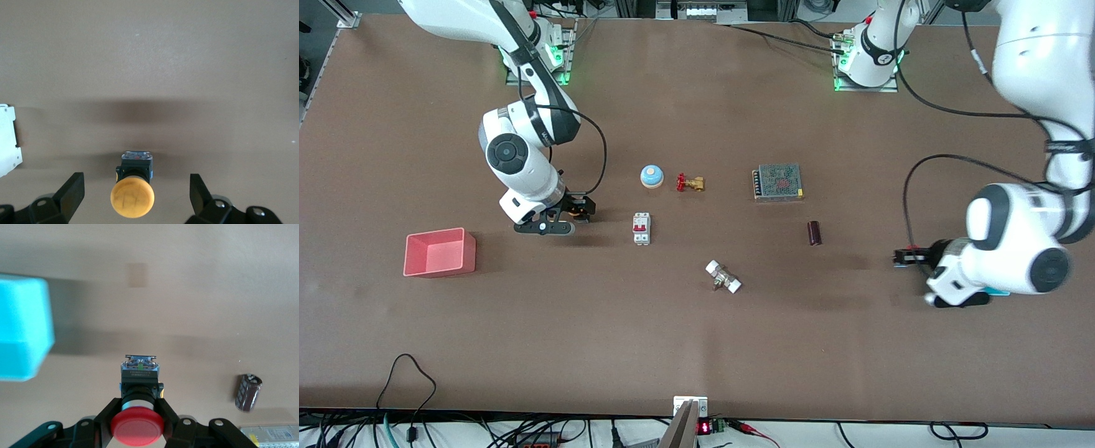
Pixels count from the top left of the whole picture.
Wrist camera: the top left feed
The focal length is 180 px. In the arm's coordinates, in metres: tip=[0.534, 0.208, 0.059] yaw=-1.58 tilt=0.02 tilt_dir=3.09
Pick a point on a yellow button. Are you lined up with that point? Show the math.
Yellow button: at (132, 198)
Going straight down, the gripper lands at: (138, 178)
Error right in the picture ≈ -0.006 m
Error up in the picture ≈ -0.015 m
Picture right, in the arm's axes = (cos(yaw), sin(yaw)) = (cos(-1.58), sin(-1.58)) = (-0.009, -1.000)
Picture up, in the arm's axes = (-sin(yaw), cos(yaw)) = (1.000, -0.009)
Move = error right × picture right + error up × picture up = -0.006 × (-0.009, -1.000) + (-0.015) × (1.000, -0.009) = (-0.015, 0.006) m
New position = tip + move = (0.534, 0.208) + (-0.015, 0.006) = (0.519, 0.214) m
Length of the move = √((-0.015)² + 0.006²) = 0.016 m
Lined up (within 0.02 m)? 0.016 < 0.02, so yes
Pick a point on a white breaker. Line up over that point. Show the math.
White breaker: at (7, 140)
Going straight down, the gripper lands at: (138, 178)
Error right in the picture ≈ -0.156 m
Error up in the picture ≈ 0.023 m
Picture right, in the arm's axes = (cos(yaw), sin(yaw)) = (cos(-1.58), sin(-1.58)) = (-0.009, -1.000)
Picture up, in the arm's axes = (-sin(yaw), cos(yaw)) = (1.000, -0.009)
Move = error right × picture right + error up × picture up = -0.156 × (-0.009, -1.000) + 0.023 × (1.000, -0.009) = (0.024, 0.156) m
New position = tip + move = (0.534, 0.208) + (0.024, 0.156) = (0.558, 0.364) m
Length of the move = √(0.024² + 0.156²) = 0.158 m
Lined up already (within 0.02 m)? 0.158 ≥ 0.02, so no
